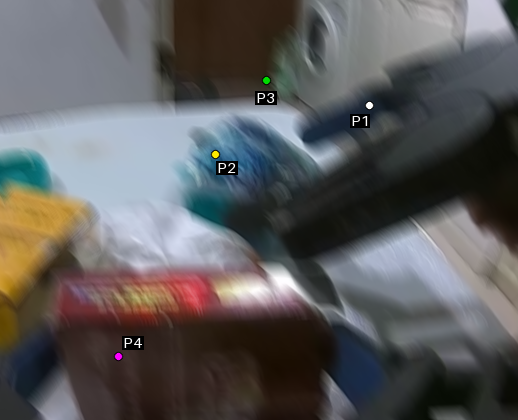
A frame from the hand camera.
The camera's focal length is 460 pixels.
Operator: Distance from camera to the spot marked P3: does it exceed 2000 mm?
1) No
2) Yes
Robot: 2) Yes
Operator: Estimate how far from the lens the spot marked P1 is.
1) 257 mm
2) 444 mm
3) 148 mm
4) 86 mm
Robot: 1) 257 mm
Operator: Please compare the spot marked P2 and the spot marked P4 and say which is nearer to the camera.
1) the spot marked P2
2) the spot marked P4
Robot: 2) the spot marked P4
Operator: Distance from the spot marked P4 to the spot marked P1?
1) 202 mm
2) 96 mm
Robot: 1) 202 mm
